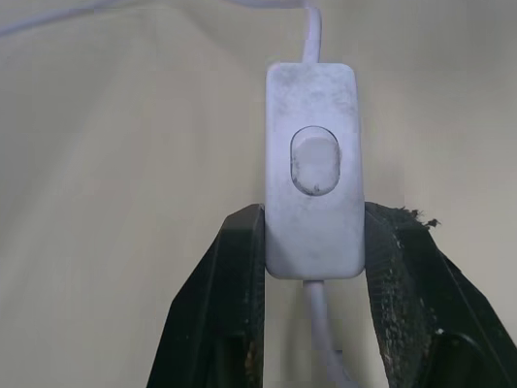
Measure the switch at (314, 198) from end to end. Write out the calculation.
Physical span ≈ 5.6 cm
Endpoints: (314, 63), (314, 279)
Span in pixels = 279 - 63 = 216 px
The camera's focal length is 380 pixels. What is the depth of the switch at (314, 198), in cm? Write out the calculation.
Distance from the camera = focal length * physical span / span in pixels = 380 * 5.6 / 216 = 9.9 cm
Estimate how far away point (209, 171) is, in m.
0.178
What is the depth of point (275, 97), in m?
0.100
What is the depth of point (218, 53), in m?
0.237
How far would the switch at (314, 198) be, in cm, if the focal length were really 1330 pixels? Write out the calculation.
Distance from the camera = focal length * physical span / span in pixels = 1330 * 5.6 / 216 = 34.5 cm
